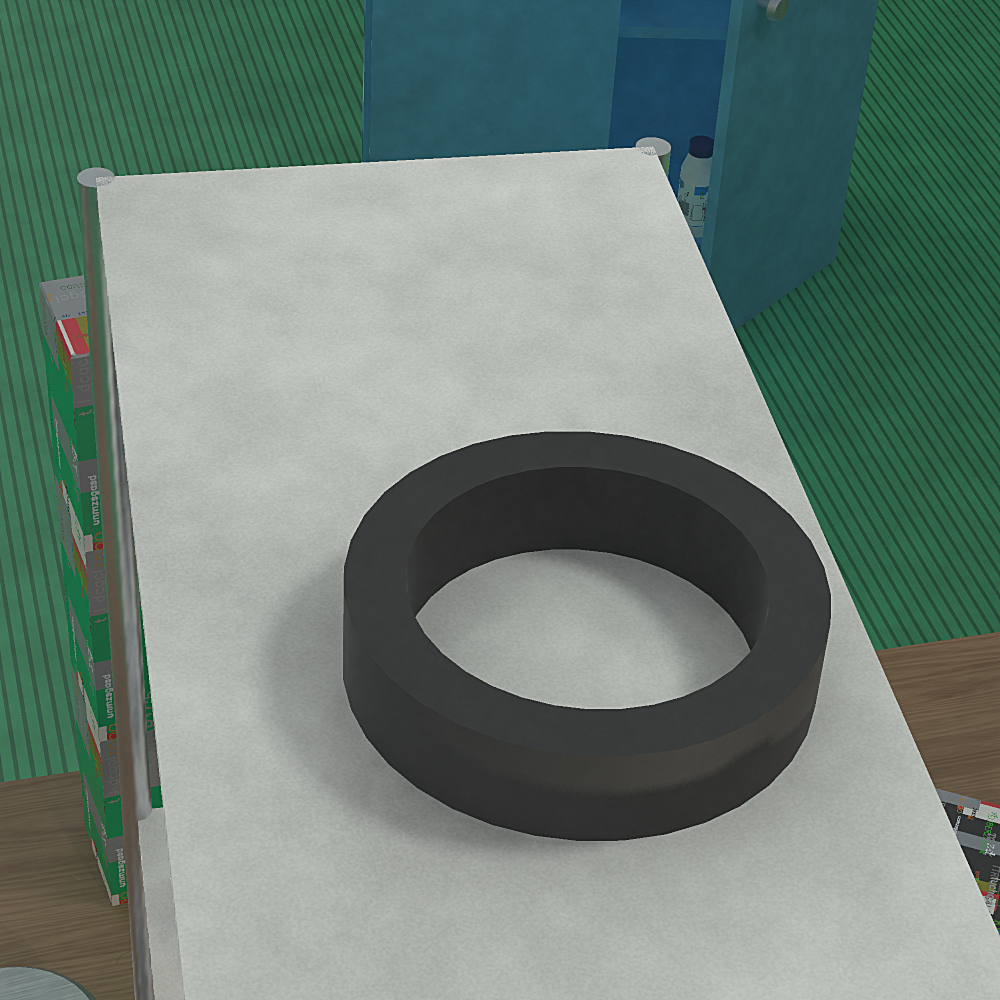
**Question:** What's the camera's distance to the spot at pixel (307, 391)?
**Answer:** about 59.3 centimeters

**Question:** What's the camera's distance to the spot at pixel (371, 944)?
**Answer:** about 46.1 centimeters

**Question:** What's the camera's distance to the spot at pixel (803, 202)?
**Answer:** about 274.9 centimeters

